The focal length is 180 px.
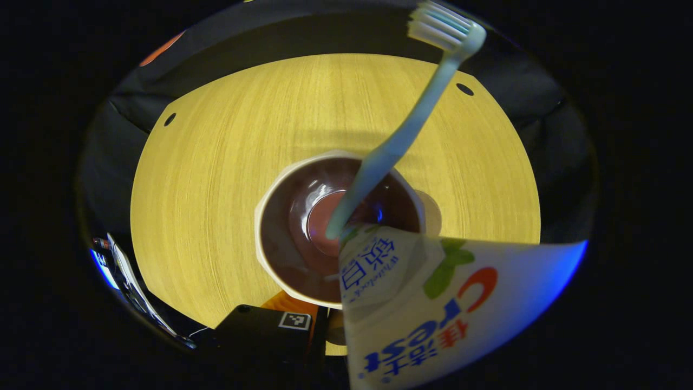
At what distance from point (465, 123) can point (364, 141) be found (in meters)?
0.212

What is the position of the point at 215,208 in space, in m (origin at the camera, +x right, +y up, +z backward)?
(-0.216, -0.017, -0.230)

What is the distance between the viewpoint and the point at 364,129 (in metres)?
0.241

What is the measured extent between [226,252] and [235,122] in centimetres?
27.0

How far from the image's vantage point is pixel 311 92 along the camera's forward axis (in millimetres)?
259

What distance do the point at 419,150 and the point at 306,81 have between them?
265 millimetres

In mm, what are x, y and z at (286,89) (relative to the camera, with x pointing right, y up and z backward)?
(-114, 247, -262)

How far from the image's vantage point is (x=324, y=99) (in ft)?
0.839

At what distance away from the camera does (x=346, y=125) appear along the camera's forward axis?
24.5cm

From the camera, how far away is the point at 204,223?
0.228 meters

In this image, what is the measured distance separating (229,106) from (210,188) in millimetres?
211

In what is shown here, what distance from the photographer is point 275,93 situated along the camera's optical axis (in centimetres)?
26.2

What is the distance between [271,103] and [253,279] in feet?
1.132

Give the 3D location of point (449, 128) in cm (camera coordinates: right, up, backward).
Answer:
(18.2, 14.1, -23.8)

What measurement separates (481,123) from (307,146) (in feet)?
1.141

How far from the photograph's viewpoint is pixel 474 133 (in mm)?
236

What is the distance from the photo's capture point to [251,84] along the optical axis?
273 millimetres

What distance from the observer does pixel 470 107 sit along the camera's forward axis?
24.3 centimetres
